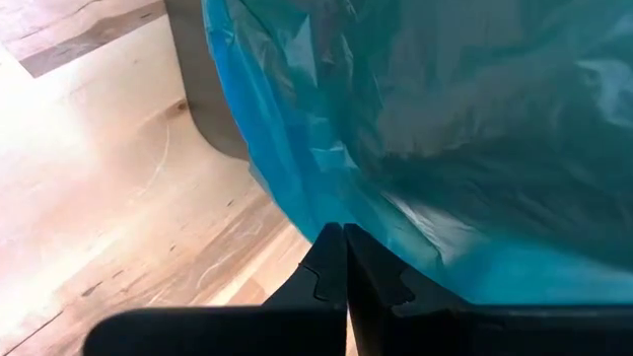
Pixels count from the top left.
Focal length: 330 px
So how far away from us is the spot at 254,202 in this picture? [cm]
25.6 centimetres

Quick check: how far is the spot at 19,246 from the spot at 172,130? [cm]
10.1 centimetres

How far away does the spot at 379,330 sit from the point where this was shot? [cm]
6.4 centimetres

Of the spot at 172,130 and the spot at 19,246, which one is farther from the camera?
the spot at 172,130

